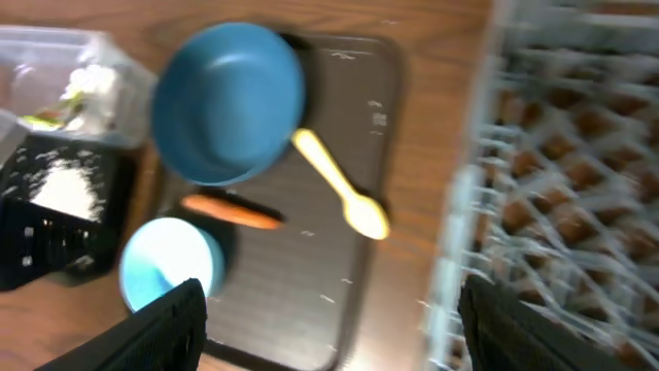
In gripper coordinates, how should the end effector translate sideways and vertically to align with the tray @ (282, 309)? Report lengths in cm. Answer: You'd move 5cm left and 22cm down.
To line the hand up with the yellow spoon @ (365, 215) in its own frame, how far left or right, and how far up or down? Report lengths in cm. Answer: You'd move 4cm right and 11cm down.
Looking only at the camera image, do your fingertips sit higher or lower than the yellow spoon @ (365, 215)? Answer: In the camera image, the fingertips appear lower than the yellow spoon @ (365, 215).
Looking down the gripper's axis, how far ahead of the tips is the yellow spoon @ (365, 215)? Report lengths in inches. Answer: Still 10in.
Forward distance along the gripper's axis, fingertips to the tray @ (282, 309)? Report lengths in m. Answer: Looks like 0.22m.
